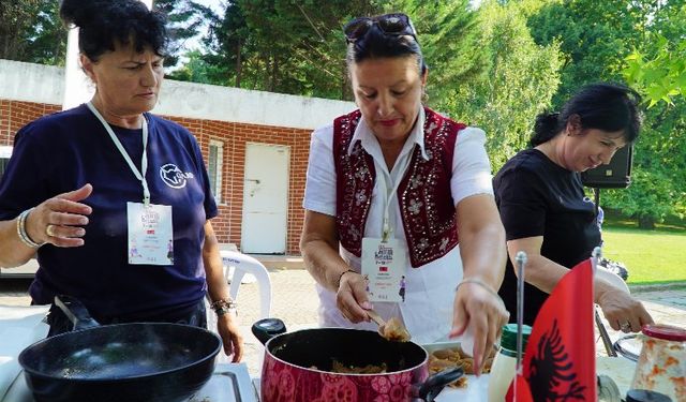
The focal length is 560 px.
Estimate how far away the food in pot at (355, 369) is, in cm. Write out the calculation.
Endpoints: (331, 366), (387, 370)
Real span ≈ 11.1 cm
Span in pixels = sqrt((387 - 331)^2 + (370 - 366)^2) = 56 px
Distance = focal length * real span / span in pixels = 560 * 11.1 / 56 = 111.0 cm
